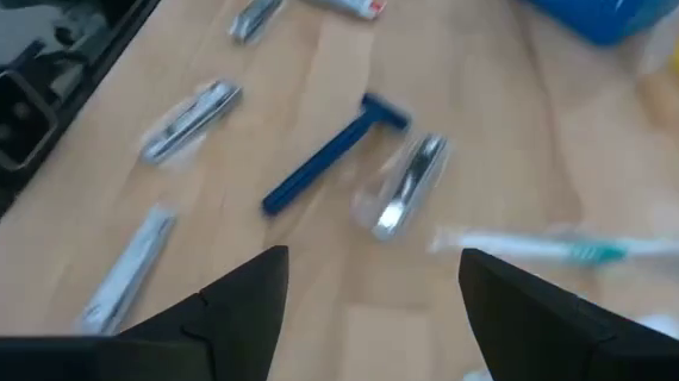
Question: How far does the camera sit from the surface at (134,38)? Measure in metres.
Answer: roughly 0.316 m

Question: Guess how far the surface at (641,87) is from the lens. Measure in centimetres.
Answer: roughly 30.5 cm

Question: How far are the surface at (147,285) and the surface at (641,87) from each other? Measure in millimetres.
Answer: roughly 381 mm

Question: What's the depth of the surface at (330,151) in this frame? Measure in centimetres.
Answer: roughly 24.2 cm

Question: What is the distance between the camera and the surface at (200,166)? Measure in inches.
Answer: roughly 9.6 in

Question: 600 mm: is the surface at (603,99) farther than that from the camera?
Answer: no

